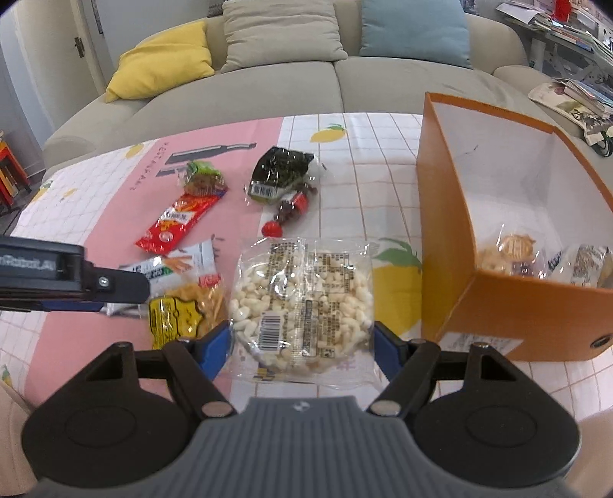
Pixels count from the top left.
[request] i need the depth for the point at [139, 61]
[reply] 80.1 cm.
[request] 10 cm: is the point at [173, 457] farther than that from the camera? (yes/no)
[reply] No.
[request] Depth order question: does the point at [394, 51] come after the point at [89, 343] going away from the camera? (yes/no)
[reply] Yes.
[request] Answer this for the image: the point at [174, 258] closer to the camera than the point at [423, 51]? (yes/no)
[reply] Yes.
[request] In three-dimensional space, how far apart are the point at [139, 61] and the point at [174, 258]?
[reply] 106.4 cm.
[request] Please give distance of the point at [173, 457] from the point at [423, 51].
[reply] 120.0 cm.
